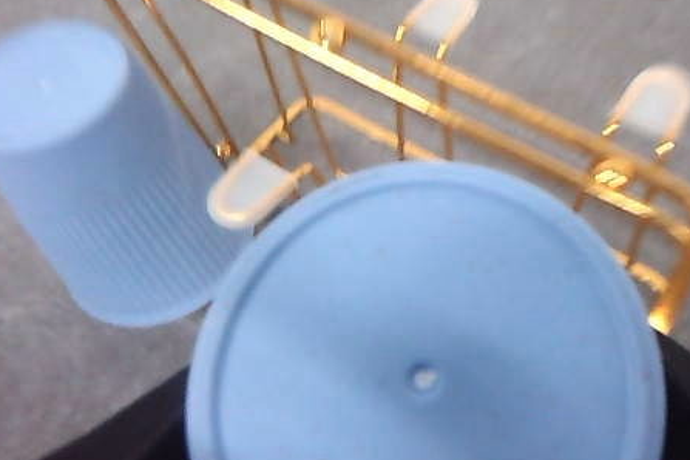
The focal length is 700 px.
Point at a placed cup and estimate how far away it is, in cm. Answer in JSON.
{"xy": [82, 170], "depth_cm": 22.2}
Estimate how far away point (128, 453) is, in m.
0.083
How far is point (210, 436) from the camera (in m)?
0.079
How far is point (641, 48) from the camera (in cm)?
41.1
